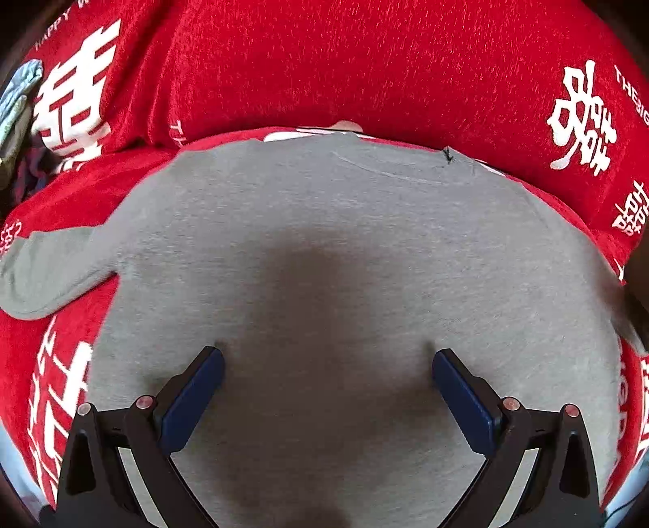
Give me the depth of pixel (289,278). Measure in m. 0.134 m
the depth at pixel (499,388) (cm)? 10.2 cm
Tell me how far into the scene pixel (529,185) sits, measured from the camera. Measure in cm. 26.5 cm
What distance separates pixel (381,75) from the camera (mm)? 189 mm
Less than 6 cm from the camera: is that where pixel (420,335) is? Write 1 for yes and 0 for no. 0
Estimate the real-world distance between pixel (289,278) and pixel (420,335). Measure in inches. 3.0 in
